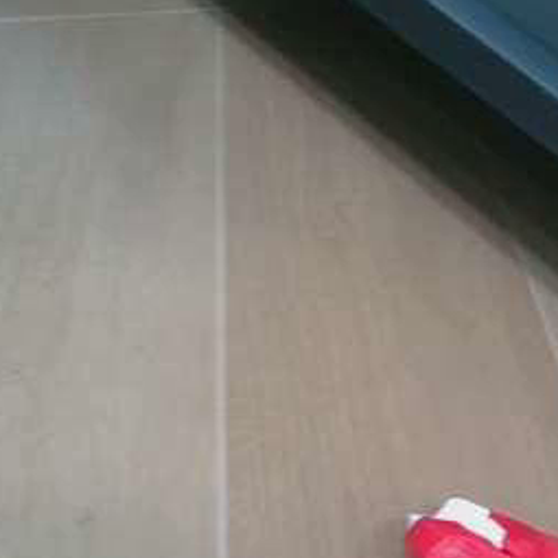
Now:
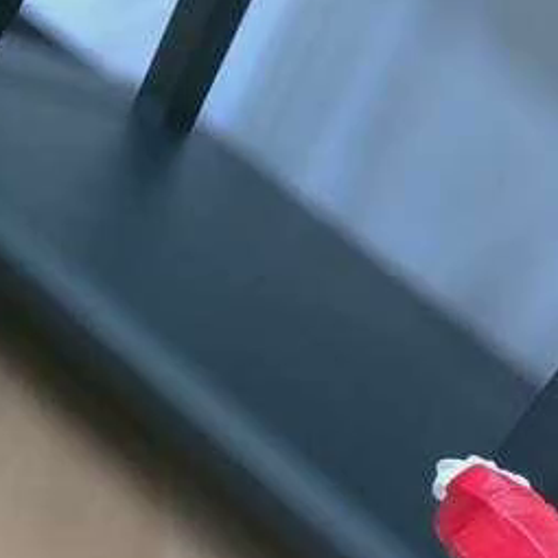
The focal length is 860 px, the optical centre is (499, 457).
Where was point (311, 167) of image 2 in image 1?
out of view
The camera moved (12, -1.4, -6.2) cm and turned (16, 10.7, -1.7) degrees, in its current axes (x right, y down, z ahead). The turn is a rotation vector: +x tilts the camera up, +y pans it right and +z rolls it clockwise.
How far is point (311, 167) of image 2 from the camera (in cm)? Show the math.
In image 1: out of view, so can't triangulate
Depth ≈ 84.5 cm
